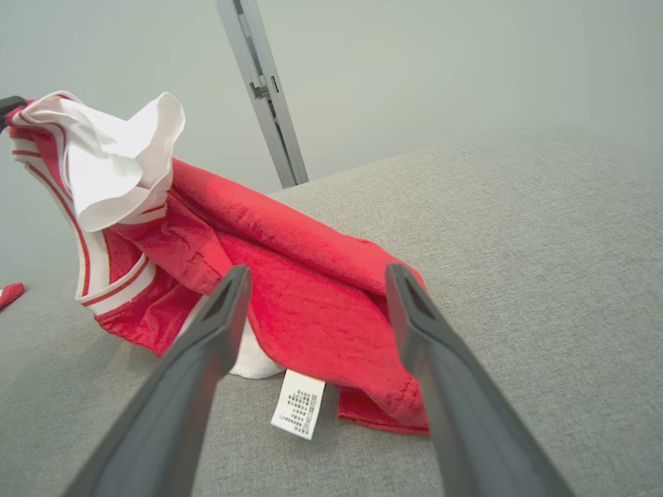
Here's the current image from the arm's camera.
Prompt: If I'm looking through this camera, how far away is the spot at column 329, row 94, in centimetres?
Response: 77.9 centimetres

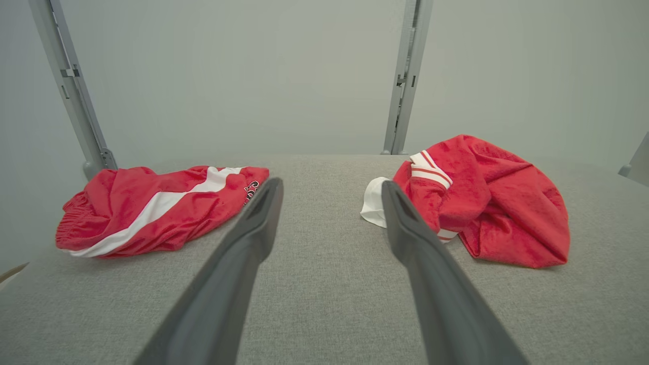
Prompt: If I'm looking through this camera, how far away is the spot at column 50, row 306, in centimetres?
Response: 21.1 centimetres

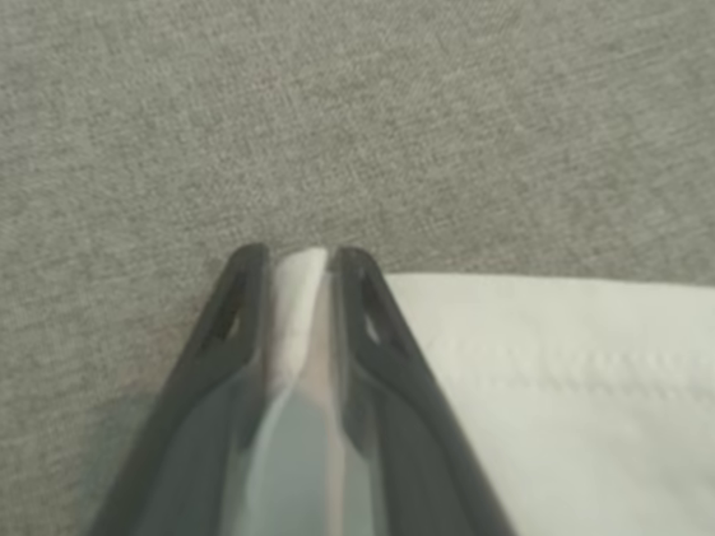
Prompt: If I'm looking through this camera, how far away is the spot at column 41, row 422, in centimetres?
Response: 8.5 centimetres

